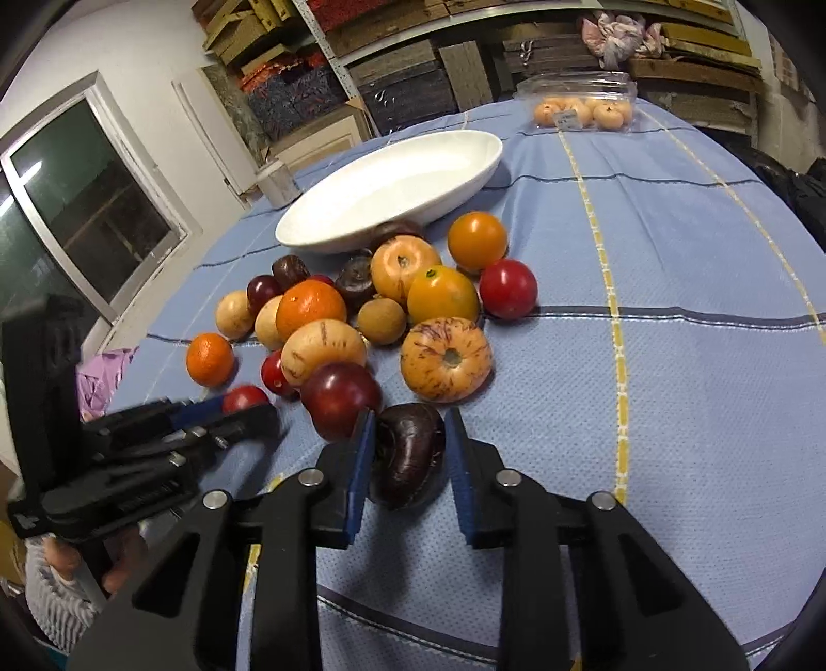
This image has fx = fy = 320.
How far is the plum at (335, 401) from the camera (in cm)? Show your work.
Actual size ≈ 3.3 cm
Edges: (311, 417), (373, 377)
Size in the image = sqrt((373 - 311)^2 + (417 - 377)^2) = 74 px
Depth = focal length * actual size / size in the image = 320 * 3.3 / 74 = 14.3 cm
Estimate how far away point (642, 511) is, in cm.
8.2
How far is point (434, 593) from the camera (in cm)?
9.4
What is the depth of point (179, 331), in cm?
36.4
